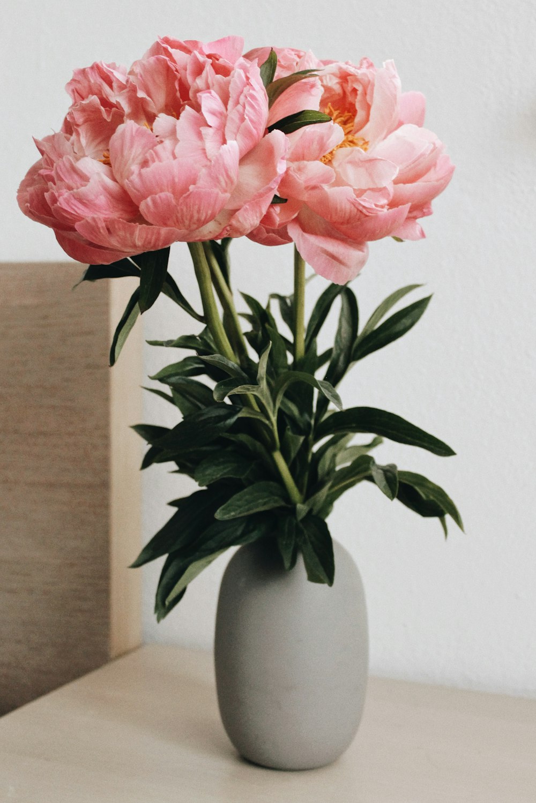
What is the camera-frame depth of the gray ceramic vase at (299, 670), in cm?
54.0
